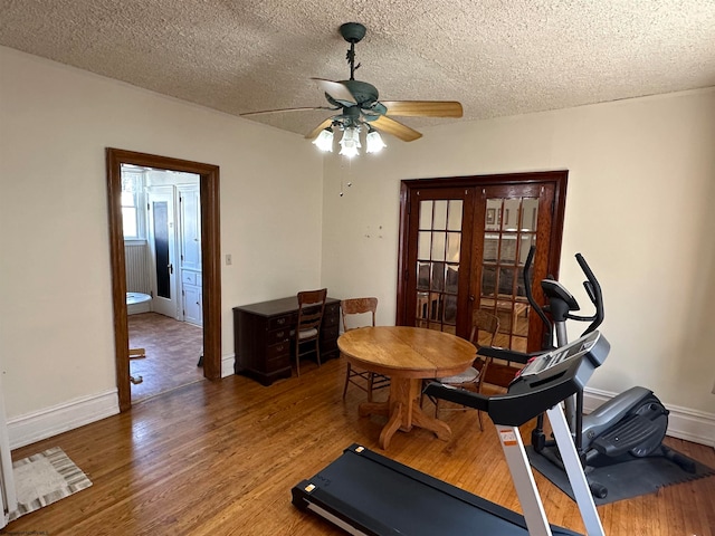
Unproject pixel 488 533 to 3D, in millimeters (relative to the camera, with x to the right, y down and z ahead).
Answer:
(627, 1268, 1801)

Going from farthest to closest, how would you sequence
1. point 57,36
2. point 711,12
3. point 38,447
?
point 38,447, point 57,36, point 711,12

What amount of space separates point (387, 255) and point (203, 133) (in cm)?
224

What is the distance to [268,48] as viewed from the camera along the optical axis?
2.28m

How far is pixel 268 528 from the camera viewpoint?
1970 mm

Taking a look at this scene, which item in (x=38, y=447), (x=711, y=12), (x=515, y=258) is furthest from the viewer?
(x=515, y=258)

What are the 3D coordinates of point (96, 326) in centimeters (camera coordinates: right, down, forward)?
(-205, 46, 296)

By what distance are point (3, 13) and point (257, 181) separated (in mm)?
2246

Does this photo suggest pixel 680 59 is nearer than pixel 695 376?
Yes

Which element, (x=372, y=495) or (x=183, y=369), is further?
(x=183, y=369)

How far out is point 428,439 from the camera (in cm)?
286

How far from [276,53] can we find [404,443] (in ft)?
9.19

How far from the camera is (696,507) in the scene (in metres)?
2.19

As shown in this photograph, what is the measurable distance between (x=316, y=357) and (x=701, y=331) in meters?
3.43

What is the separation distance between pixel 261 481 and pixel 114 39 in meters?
2.80

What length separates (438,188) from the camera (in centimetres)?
393

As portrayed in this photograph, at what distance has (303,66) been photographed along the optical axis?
252cm

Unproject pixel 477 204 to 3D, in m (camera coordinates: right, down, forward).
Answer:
(1.19, -0.62, 3.72)

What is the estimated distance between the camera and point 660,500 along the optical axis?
2.24m

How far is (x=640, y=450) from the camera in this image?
2.56m

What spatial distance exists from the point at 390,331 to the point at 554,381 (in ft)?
6.53

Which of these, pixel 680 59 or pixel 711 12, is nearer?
pixel 711 12

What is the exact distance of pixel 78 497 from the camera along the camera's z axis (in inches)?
84.7
